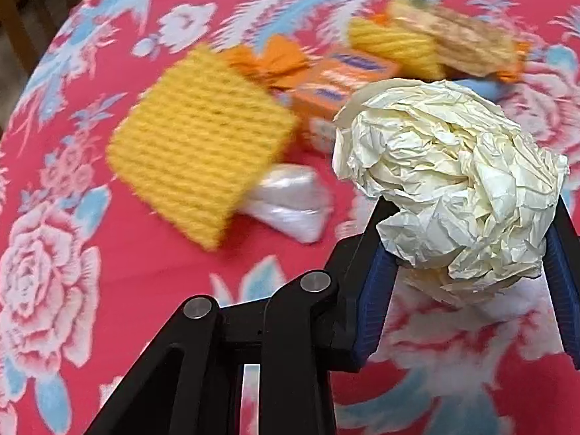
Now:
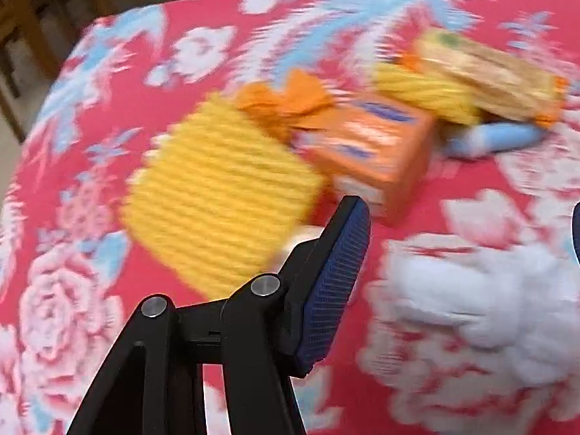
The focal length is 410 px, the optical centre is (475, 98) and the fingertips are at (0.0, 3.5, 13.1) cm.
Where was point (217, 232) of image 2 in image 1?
[198, 164]
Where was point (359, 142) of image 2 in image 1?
[333, 86]
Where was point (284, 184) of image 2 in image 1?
[262, 122]
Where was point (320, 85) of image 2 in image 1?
[298, 50]
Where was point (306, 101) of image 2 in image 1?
[284, 62]
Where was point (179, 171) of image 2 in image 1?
[165, 110]
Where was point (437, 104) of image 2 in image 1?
[404, 54]
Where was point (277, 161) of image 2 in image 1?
[257, 102]
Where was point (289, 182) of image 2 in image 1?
[267, 120]
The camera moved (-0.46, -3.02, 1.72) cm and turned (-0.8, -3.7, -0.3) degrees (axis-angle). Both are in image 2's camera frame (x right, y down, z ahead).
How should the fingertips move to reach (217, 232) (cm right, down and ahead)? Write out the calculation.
Match in image 1: (198, 164)
Lens distortion: too large to triangulate
Depth by eye ≈ 14.2 cm
Right of the camera ≈ -10.9 cm
Down from the camera ≈ 5.7 cm
From the fingertips = (right, down, depth) - fingertips = (-10.9, 5.7, 14.2) - (0.0, 3.5, 13.1) = (-10.9, 2.2, 1.1) cm
Between the fingers? no
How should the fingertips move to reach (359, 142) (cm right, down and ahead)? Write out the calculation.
Match in image 1: (333, 86)
Lens distortion: small
Without the rotation = (333, 86) rotated by (0.8, 3.7, 0.3) degrees = (362, 80)
Disparity in y = 80 - 142 = -62 px
Pixels from centre = 80 - 98 = -18 px
Depth = (focal length × move down - pixels from centre × move ahead) / disparity = (410 × (-3.02) - (-18) × 1.72) / (-62) = (-1238.2 - (-30.96)) / (-62) = -1207.24 / (-62) = 19.5 cm
Right of the camera ≈ -5.7 cm
Down from the camera ≈ 2.2 cm
From the fingertips = (right, down, depth) - fingertips = (-5.7, 2.2, 19.5) - (0.0, 3.5, 13.1) = (-5.7, -1.3, 6.4) cm
Between the fingers? no
